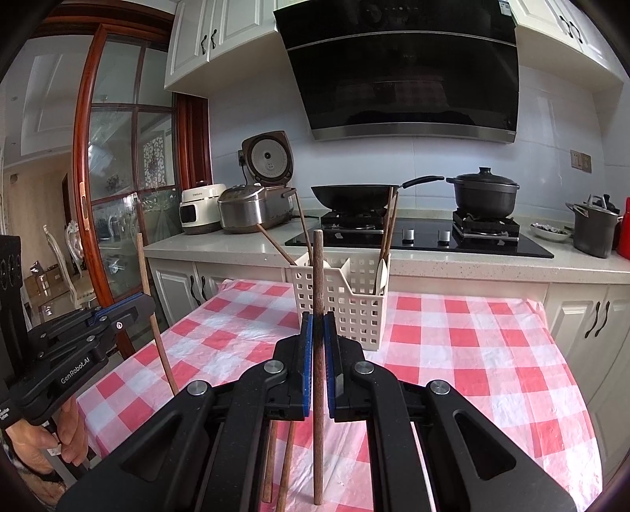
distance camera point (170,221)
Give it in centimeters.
~138.9 centimeters.
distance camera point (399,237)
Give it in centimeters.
~68.1 centimeters.
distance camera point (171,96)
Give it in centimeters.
~105.3 centimeters.
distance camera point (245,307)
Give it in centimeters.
~55.8 centimeters.
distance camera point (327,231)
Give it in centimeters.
~80.1 centimeters.
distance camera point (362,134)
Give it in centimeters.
~91.7 centimeters.
